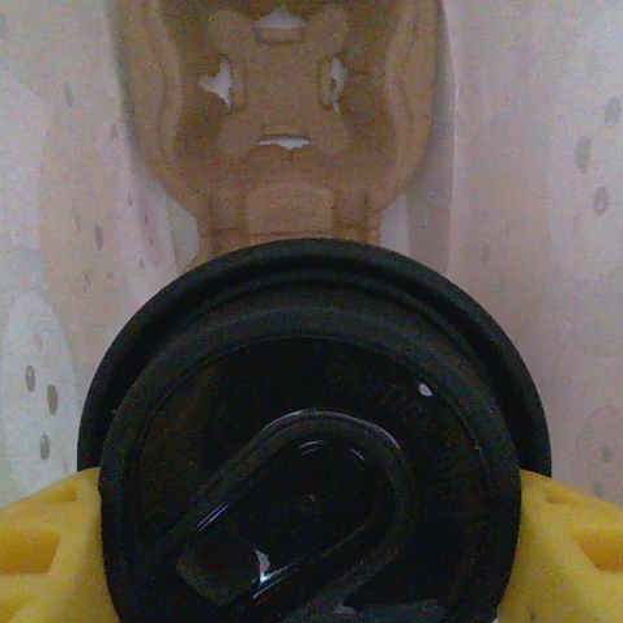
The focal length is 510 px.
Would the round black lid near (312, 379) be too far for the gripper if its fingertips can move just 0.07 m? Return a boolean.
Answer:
false
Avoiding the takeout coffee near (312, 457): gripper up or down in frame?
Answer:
down
